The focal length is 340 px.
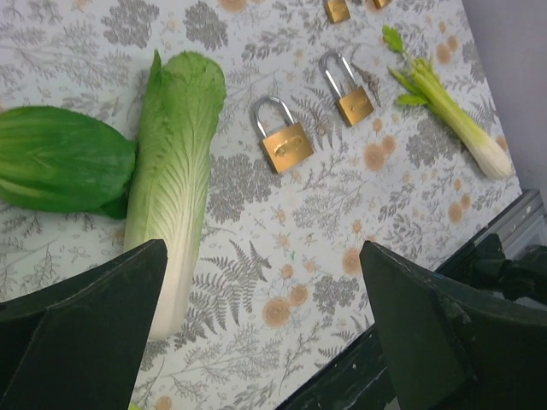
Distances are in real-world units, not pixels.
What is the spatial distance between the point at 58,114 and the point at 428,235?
57.6 cm

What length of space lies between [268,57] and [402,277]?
16.97 inches

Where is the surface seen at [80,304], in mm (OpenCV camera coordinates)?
(-46, 24, 82)

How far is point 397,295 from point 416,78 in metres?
0.556

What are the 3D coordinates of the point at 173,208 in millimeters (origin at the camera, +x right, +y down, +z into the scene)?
(-90, 1, 325)

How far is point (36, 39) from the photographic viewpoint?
0.345 meters

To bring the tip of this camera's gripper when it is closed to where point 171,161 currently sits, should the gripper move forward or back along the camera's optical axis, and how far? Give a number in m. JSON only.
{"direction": "forward", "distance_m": 0.178}

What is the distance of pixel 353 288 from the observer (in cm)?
51.4

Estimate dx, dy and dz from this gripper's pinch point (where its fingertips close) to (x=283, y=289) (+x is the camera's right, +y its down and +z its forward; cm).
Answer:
(2.4, 9.5, 31.2)

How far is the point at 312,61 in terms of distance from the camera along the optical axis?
19.61 inches

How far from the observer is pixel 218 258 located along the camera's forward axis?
0.422 m

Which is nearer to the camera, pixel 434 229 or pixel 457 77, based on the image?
pixel 434 229

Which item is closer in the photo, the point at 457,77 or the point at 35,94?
the point at 35,94

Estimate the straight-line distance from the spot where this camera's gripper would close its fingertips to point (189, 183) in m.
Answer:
0.200

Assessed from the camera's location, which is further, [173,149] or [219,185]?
[219,185]

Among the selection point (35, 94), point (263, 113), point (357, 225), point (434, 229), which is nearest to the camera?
point (35, 94)

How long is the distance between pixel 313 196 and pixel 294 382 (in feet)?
0.856

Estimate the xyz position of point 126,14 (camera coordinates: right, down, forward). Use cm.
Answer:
(-16.3, -22.6, 38.6)

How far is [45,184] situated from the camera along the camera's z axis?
29.3cm

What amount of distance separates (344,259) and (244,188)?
19.2cm

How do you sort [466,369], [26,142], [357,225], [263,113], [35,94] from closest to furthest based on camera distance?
1. [466,369]
2. [26,142]
3. [35,94]
4. [263,113]
5. [357,225]

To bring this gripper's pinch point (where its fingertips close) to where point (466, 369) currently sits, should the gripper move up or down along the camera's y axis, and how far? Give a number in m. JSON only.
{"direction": "down", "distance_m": 0.017}

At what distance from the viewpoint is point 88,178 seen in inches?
11.99

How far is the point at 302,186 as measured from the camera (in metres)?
0.481

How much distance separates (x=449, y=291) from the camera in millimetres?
88

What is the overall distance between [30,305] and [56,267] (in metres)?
0.317

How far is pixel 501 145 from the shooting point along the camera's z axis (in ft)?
2.323
